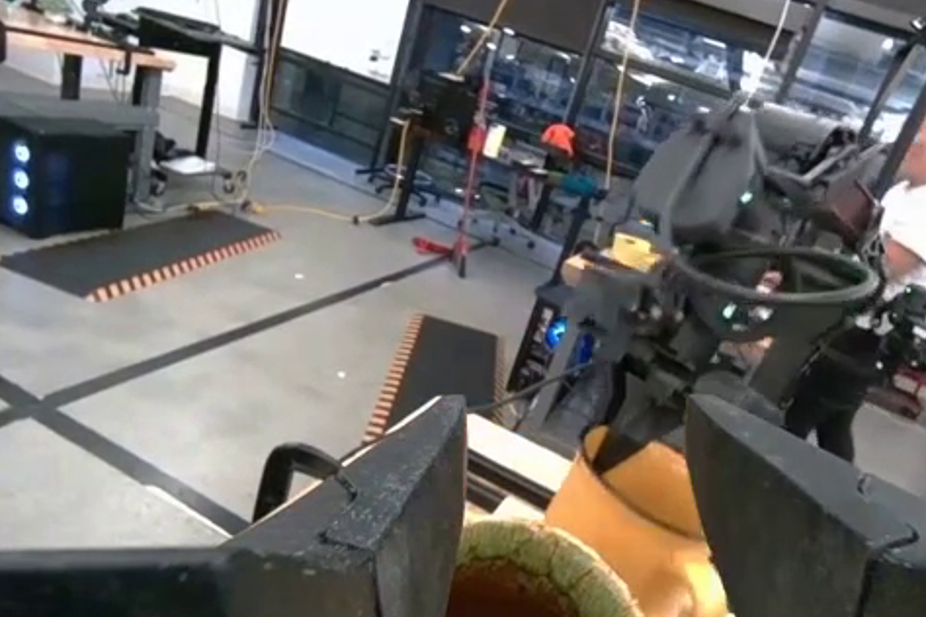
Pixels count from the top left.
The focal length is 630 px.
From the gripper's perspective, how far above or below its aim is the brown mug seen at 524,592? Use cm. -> down 18.0 centimeters
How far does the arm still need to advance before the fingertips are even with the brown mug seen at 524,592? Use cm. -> 14.9 centimeters
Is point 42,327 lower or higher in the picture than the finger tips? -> higher
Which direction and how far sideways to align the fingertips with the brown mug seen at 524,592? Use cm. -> left 0.8 centimeters
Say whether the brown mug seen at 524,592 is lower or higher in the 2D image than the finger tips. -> lower
